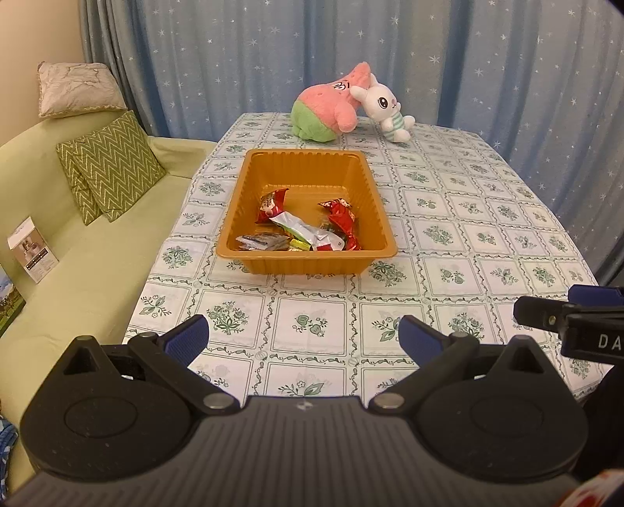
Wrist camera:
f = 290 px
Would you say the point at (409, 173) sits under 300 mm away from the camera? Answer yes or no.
No

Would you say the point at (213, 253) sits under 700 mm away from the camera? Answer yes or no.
Yes

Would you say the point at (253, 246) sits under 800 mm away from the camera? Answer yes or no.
Yes

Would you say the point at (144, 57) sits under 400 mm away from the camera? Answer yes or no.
No

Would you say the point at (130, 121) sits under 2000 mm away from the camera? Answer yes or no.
Yes

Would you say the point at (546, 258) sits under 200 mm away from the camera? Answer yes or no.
No

